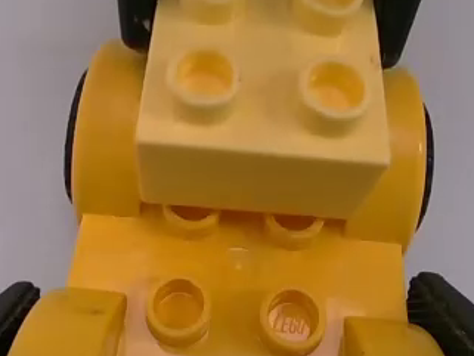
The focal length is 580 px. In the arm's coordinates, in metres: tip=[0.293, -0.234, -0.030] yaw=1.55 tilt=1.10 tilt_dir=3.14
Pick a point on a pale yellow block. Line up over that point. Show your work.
Pale yellow block: at (263, 175)
Going straight down, the gripper lands at: (222, 312)
Gap right in the picture: about 0.006 m
Gap up in the picture: about 0.008 m
Picture right, in the arm's axes = (cos(yaw), sin(yaw)) = (cos(1.55), sin(1.55)) = (0.021, 1.000)
Picture up, in the arm's axes = (-sin(yaw), cos(yaw)) = (-1.000, 0.021)
Move = gap right * picture right + gap up * picture up = 0.006 * (0.021, 1.000) + 0.008 * (-1.000, 0.021) = (-0.008, 0.006) m
Goal = tip + move = (0.293, -0.234) + (-0.008, 0.006) = (0.285, -0.228) m
Length of the move = sqrt((-0.008)^2 + 0.006^2) = 0.010 m
Lined up before the move (within 0.02 m)? 0.010 < 0.02, so yes
